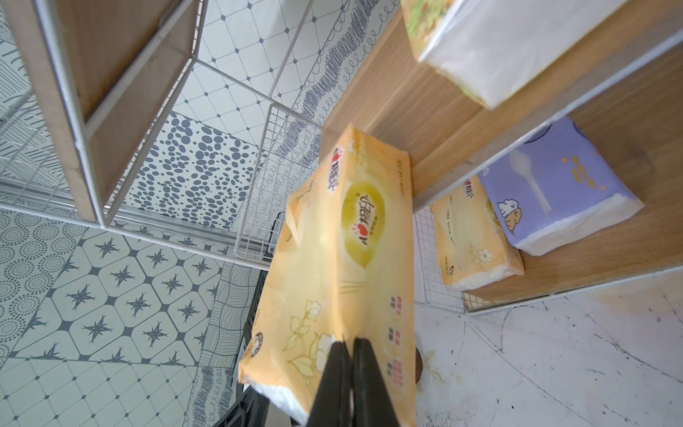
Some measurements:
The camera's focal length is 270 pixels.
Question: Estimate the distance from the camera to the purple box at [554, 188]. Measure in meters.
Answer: About 0.247 metres

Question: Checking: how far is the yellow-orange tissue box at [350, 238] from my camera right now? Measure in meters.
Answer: About 0.114 metres

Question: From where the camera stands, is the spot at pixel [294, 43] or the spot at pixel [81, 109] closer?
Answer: The spot at pixel [81, 109]

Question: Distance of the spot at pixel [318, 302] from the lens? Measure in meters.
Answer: About 0.109 metres

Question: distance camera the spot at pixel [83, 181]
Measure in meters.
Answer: About 0.148 metres

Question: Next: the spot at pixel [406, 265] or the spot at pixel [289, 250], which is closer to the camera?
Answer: The spot at pixel [406, 265]

